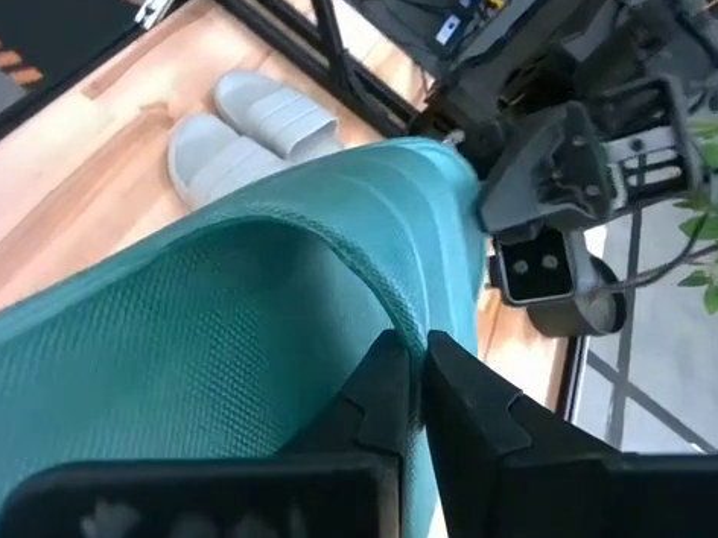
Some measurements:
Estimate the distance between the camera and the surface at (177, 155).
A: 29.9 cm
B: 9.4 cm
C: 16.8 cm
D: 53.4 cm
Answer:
D: 53.4 cm
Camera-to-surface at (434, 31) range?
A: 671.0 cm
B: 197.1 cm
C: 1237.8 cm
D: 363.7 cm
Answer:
B: 197.1 cm
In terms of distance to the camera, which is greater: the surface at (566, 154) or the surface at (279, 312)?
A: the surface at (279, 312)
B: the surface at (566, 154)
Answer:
B: the surface at (566, 154)
